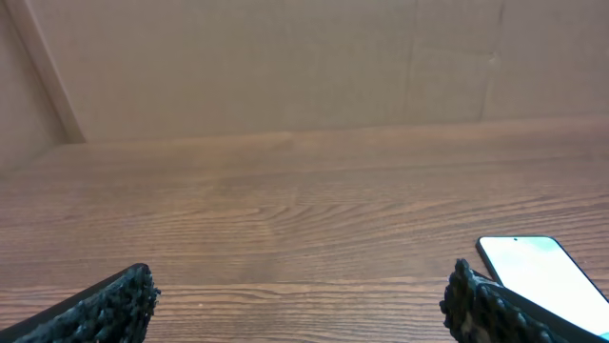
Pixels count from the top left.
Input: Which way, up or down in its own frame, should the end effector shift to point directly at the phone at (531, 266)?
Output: The gripper should go down.
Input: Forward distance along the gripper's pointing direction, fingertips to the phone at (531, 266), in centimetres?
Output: 14.5 cm in the pointing direction.
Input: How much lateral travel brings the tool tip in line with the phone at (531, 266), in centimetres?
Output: Close to 20.9 cm to the right.
